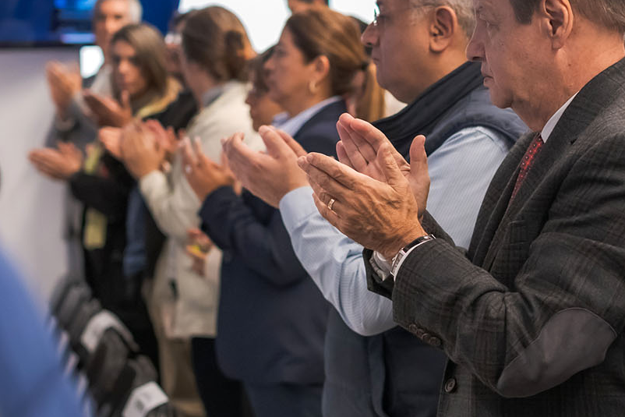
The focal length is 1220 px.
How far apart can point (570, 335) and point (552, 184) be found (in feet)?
0.74

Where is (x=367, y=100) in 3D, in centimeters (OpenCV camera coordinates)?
(15, -29, 327)

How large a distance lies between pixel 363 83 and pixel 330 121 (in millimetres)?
358

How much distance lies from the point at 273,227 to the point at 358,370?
3.13ft

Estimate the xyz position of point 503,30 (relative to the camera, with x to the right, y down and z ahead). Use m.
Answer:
(0.27, -0.26, 1.74)

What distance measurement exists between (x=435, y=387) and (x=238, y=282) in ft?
3.91

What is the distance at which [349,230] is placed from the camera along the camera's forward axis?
5.55 feet

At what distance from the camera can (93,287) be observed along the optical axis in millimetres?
5318

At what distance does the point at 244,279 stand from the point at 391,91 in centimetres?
96

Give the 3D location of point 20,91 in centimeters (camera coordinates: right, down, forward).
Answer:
(-139, -56, 604)

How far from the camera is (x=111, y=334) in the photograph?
3936 mm

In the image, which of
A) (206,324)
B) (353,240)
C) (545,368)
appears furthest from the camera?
(206,324)

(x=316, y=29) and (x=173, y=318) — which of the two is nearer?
(x=316, y=29)

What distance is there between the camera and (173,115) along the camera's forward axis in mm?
4697

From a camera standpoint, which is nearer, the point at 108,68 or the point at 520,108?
the point at 520,108

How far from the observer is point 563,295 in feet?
5.02

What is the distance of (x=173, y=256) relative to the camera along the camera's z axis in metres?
4.14

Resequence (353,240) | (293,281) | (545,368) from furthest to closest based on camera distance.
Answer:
1. (293,281)
2. (353,240)
3. (545,368)

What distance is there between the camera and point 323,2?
485 cm

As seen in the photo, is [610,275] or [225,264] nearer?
[610,275]

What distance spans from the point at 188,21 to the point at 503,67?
9.21ft

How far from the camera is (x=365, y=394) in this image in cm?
206

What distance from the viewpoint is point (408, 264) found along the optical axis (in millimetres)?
1649
